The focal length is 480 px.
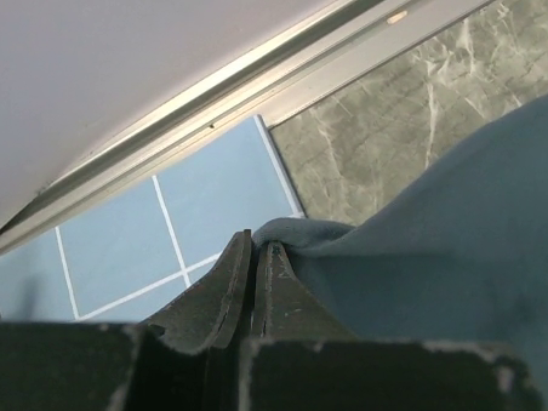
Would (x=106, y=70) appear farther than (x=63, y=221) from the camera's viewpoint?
No

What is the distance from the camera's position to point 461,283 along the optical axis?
0.226 metres

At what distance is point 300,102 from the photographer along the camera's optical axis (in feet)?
0.994

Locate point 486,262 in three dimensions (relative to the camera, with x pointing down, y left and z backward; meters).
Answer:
(0.027, -0.101, -0.223)

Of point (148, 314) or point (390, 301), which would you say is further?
point (148, 314)

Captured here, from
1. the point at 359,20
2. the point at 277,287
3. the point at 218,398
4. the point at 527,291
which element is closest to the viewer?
the point at 218,398

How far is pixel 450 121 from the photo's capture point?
0.272 metres

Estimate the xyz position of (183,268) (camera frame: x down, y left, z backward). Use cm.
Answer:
(4.0, 5.7, -30.1)

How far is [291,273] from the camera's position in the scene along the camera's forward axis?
0.109m

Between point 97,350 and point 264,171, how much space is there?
0.865ft

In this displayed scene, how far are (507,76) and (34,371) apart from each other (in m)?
0.291

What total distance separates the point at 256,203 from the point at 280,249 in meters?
0.165

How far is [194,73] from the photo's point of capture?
0.324 metres

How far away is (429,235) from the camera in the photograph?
0.226 m

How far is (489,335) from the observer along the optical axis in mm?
223

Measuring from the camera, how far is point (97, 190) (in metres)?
0.343

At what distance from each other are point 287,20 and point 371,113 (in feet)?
0.283

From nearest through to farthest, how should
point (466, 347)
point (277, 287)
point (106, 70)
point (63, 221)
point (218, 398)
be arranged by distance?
1. point (466, 347)
2. point (218, 398)
3. point (277, 287)
4. point (106, 70)
5. point (63, 221)

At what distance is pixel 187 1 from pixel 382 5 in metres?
0.126

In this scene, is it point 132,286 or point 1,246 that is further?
point 1,246

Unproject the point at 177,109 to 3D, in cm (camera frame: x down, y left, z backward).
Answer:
(-6.8, 6.9, -33.7)

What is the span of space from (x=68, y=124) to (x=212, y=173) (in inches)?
3.99

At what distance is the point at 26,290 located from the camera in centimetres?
33.3
